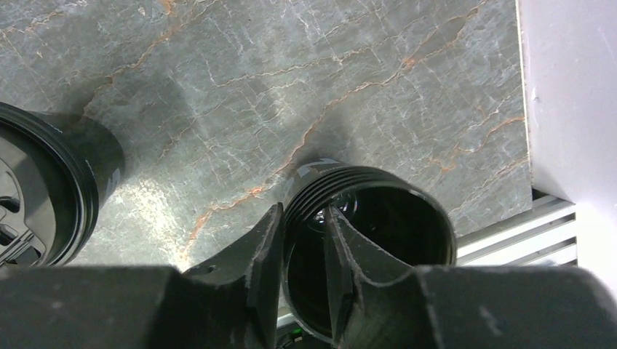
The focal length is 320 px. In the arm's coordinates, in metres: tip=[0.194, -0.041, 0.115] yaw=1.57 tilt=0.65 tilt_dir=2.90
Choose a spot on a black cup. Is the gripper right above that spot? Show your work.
Black cup: at (60, 153)
Where the gripper would land: (303, 210)
Error right in the image ≈ -0.108 m
Error up in the image ≈ 0.028 m
Image right, in the arm's axes = (cos(yaw), sin(yaw)) = (cos(1.57), sin(1.57)) = (0.001, 1.000)
Image up, in the arm's axes = (-sin(yaw), cos(yaw)) = (-1.000, 0.001)
Move = error right · image right + error up · image up = -0.108 · (0.001, 1.000) + 0.028 · (-1.000, 0.001) = (-0.028, -0.108) m
New position = tip + move = (0.194, -0.041) + (-0.028, -0.108) = (0.166, -0.149) m
Distance to move = √((-0.028)² + (-0.108)²) = 0.112 m
Lined up (within 0.02 m)? 0.112 ≥ 0.02, so no
